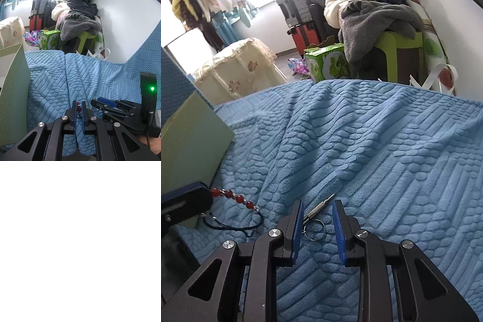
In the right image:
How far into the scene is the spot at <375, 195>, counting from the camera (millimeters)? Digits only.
128
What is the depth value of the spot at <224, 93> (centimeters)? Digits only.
43.8
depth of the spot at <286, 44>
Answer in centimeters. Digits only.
169.7
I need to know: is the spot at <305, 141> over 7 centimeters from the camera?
yes
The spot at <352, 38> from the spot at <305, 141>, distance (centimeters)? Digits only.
50.7
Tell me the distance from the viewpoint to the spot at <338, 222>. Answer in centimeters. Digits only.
9.1
